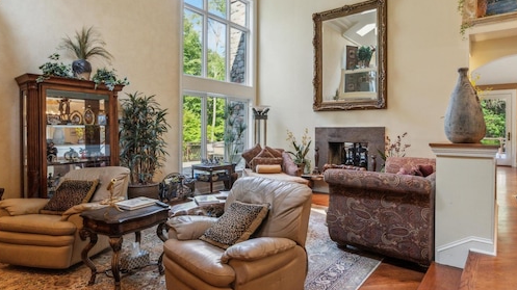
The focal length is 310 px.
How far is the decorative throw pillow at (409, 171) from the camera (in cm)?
339.7
